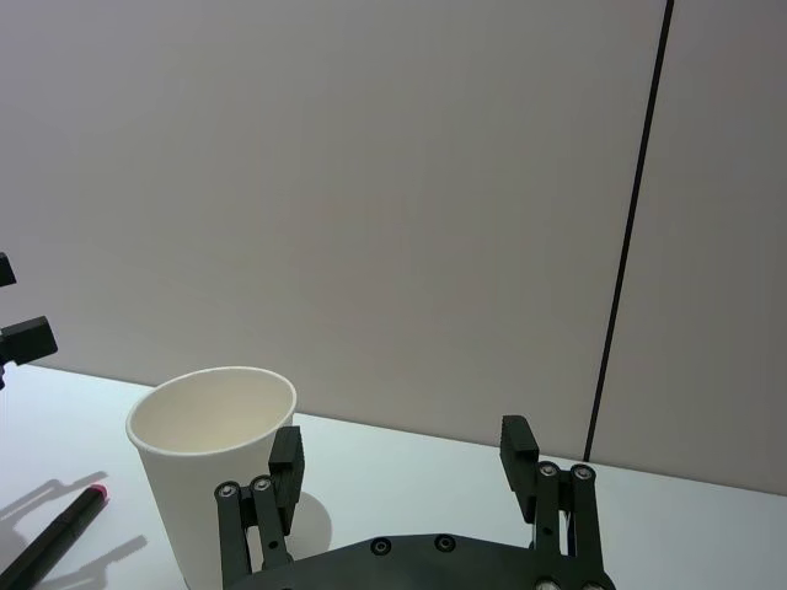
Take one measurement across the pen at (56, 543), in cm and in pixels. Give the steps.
Actual size ≈ 1.9 cm
Edges: (44, 531), (65, 551)
Size in pixels = √((65 − 44)² + (551 − 531)²) = 29 px
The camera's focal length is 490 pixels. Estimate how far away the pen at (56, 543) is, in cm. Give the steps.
Depth = focal length × actual size ÷ size in pixels = 490 × 1.9 ÷ 29 = 32.1 cm
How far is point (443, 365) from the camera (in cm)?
40.1
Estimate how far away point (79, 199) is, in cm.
44.0
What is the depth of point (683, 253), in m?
0.31
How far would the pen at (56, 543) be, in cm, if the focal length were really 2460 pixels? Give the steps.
Depth = focal length × actual size ÷ size in pixels = 2460 × 1.9 ÷ 29 = 161.2 cm
